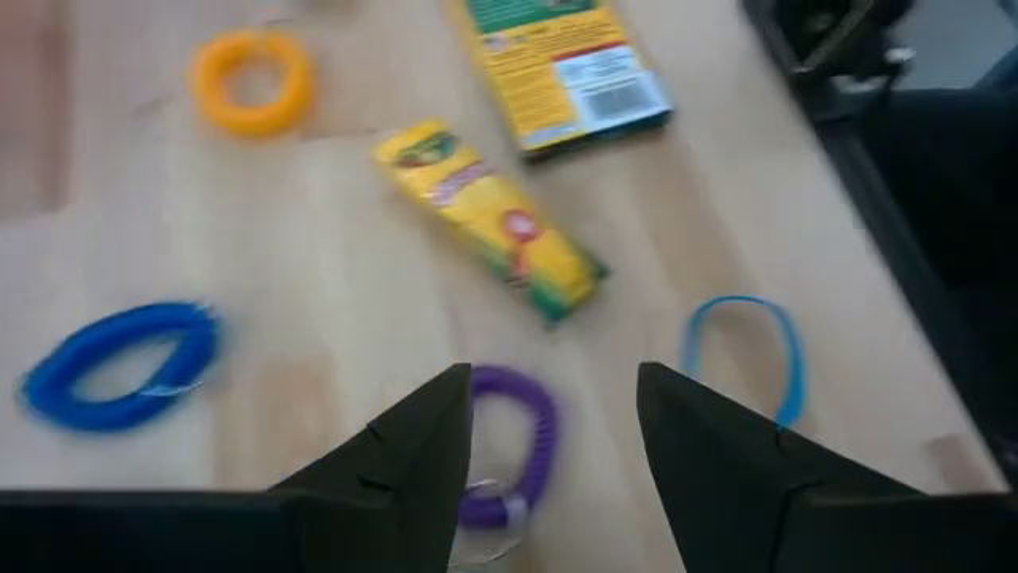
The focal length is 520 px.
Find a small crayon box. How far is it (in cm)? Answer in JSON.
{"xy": [436, 167], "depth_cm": 19.1}
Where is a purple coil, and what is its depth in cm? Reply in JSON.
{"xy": [500, 381], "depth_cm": 18.3}
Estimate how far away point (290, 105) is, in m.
0.215
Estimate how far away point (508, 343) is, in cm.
19.4
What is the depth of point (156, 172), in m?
0.205
